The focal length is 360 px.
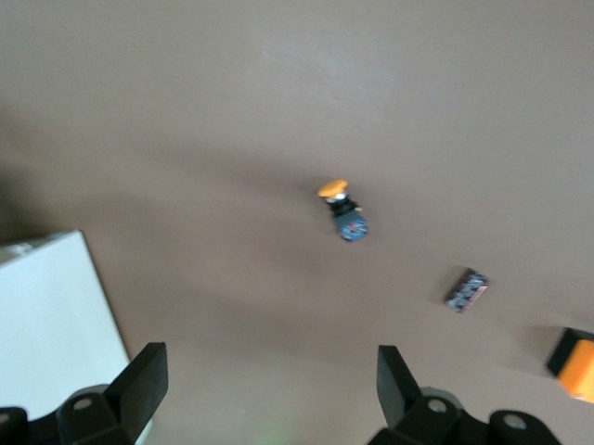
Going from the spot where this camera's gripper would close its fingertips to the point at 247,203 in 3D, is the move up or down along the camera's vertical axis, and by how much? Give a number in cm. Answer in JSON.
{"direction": "up", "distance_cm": 8.8}

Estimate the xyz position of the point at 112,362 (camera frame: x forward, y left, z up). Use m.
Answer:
(0.543, 0.284, -0.212)

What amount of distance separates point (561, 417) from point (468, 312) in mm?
261

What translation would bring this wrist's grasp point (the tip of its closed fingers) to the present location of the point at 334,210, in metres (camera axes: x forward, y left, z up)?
(0.314, -0.058, 0.077)

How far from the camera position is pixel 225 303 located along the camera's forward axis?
55.1 cm

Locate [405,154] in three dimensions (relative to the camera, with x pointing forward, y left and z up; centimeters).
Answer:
(47.8, -14.1, 9.3)

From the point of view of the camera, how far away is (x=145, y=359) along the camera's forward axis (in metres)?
0.134

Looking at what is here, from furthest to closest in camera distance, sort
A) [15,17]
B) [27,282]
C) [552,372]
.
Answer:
[552,372], [15,17], [27,282]

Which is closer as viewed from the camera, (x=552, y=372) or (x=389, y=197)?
(x=389, y=197)

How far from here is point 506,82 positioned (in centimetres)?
44.8

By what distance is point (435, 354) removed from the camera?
0.564 meters

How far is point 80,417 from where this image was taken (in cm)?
10.6

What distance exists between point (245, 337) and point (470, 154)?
425mm

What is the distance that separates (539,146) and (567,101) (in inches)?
2.39

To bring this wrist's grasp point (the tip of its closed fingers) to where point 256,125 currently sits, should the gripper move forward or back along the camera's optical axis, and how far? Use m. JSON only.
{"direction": "forward", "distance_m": 0.310}

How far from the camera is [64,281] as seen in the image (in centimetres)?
47.1

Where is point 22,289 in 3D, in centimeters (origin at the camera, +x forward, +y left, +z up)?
(40.4, 31.4, -7.5)

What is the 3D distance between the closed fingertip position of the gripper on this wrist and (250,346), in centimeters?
43.4

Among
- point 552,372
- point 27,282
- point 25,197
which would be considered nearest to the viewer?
point 27,282

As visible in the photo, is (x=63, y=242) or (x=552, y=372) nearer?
(x=63, y=242)

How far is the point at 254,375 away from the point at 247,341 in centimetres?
6.4

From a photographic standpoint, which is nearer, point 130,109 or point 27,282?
point 27,282

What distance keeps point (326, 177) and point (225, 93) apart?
0.172m

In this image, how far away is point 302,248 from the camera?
0.521 meters

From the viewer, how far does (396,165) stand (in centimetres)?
48.2

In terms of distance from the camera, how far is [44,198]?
20.19 inches

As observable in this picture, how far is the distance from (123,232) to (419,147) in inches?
17.09
